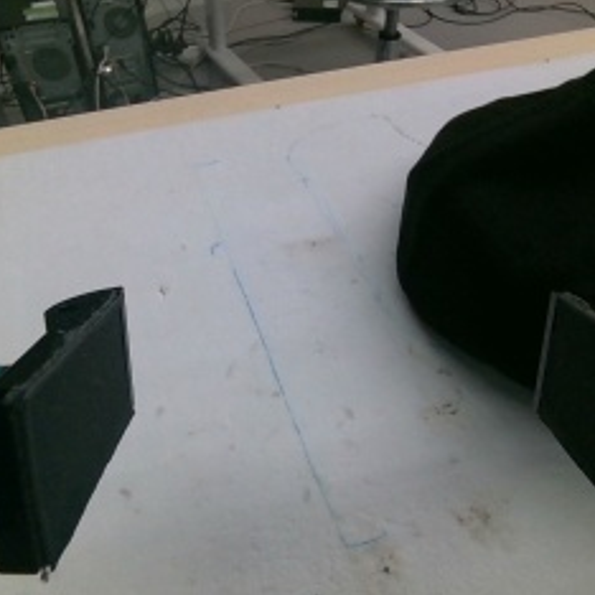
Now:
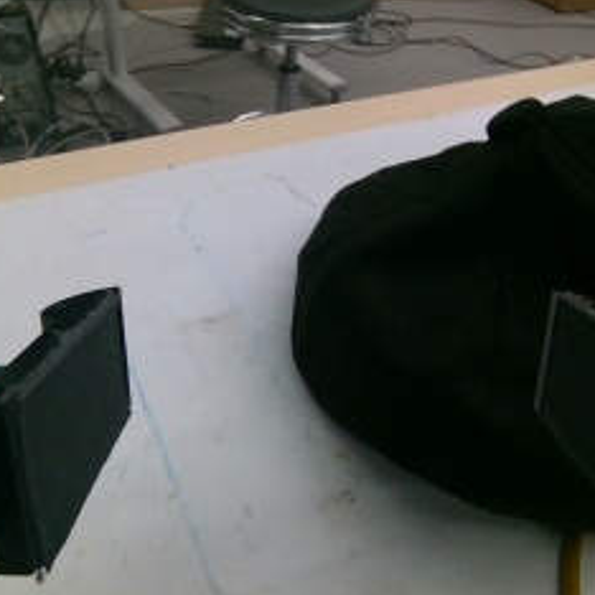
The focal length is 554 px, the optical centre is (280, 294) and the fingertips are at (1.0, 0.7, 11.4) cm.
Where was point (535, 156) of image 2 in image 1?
out of view
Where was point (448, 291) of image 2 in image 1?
[568, 201]
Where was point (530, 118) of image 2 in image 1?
out of view
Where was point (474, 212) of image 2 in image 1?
out of view
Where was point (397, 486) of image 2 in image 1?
[503, 402]
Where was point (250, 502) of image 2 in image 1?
[351, 405]
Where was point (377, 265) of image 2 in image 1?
[492, 177]
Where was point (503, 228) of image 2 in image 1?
out of view
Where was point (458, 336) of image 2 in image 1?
[578, 245]
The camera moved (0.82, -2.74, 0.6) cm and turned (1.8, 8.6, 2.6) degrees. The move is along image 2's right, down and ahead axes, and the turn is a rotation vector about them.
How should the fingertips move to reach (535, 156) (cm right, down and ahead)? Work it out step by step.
Match in image 1: out of view, so can't triangulate
Estimated depth ≈ 18.3 cm
Right of the camera = (x − centre x) × depth ÷ focal length = (535 − 280) × 18.3 ÷ 554 = 8.4 cm
Down from the camera = (y − centre y) × depth ÷ focal length = (156 − 294) × 18.3 ÷ 554 = -4.6 cm
Offset = (right, down, depth) − fingertips = (8.4, -4.6, 18.3) − (1.0, 0.7, 11.4) = (7.4, -5.3, 6.9) cm
Between the fingers? no
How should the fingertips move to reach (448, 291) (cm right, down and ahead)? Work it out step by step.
Match in image 1: (568, 201)
Lens distortion: small
With the camera's turn undone = (568, 201) rotated by (-1.8, -8.6, -2.6) degrees = (465, 214)
Parallax in y = 214 − 291 = -77 px
Pixels from centre = 214 − 294 = -80 px
Depth = (focal length × move down − pixels from centre × move ahead) ÷ parallax = (554 × (-2.74) − (-80) × 0.6) ÷ (-77) = (-1517.96 − (-48)) ÷ (-77) = -1469.96 ÷ (-77) = 19.1 cm
Right of the camera = (x − centre x) × depth ÷ focal length = (448 − 280) × 19.1 ÷ 554 = 5.8 cm
Down from the camera = (y − centre y) × depth ÷ focal length = (291 − 294) × 19.1 ÷ 554 = -0.1 cm
Offset = (right, down, depth) − fingertips = (5.8, -0.1, 19.1) − (1.0, 0.7, 11.4) = (4.8, -0.8, 7.7) cm
Between the fingers? no
